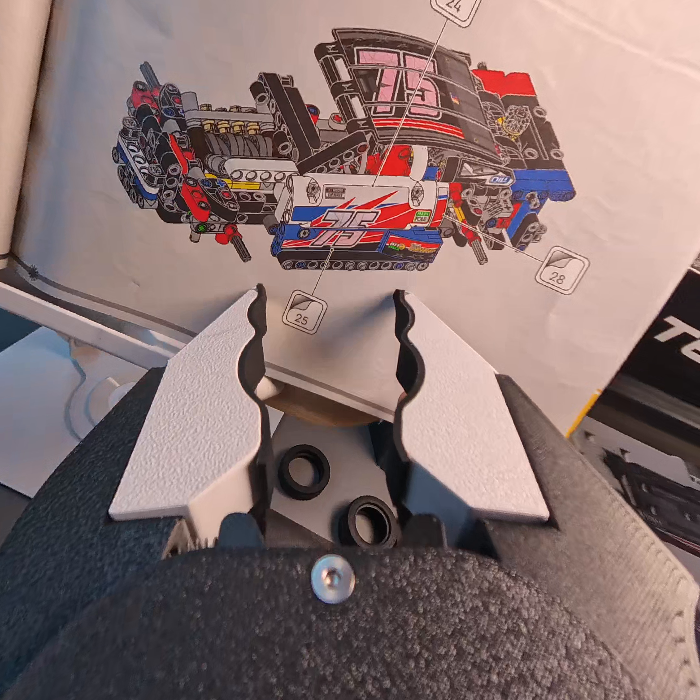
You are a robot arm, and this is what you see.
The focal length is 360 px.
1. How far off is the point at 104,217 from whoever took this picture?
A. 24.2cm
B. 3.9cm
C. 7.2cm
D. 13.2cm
D.
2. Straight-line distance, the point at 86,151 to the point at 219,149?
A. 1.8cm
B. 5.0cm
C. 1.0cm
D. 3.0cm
B.
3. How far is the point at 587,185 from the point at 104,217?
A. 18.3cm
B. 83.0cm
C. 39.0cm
A.
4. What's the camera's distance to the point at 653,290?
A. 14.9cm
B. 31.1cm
A.
